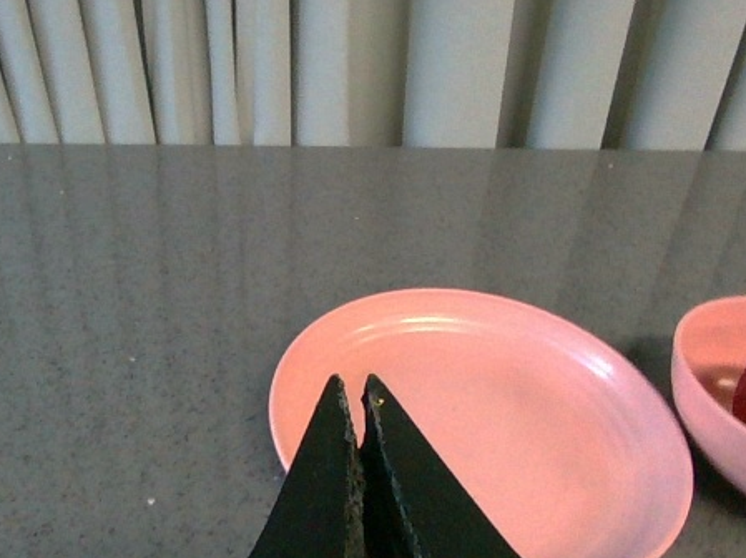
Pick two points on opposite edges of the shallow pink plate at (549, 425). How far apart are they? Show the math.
Physical size ≈ 19.3 cm
Opposite edges: (301, 335), (685, 515)
Apparent size = sqrt((685 - 301)^2 + (515 - 335)^2) = 424 px
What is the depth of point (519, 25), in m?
0.633
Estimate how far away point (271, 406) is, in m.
0.320
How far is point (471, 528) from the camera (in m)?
0.068
